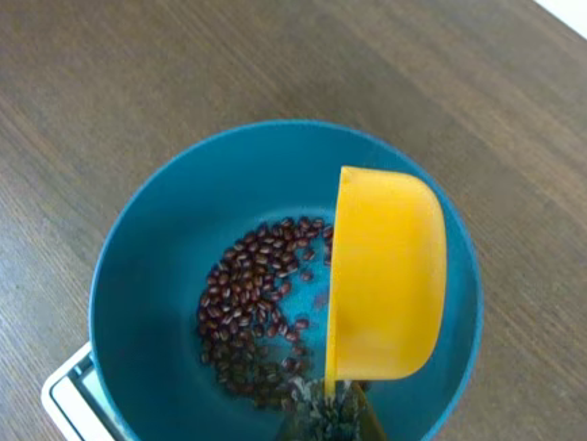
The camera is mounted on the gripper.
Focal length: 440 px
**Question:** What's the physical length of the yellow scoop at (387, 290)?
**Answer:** 0.048 meters

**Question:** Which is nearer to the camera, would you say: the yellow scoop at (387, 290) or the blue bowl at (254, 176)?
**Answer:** the yellow scoop

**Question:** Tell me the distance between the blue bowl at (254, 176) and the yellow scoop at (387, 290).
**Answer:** 0.164 meters

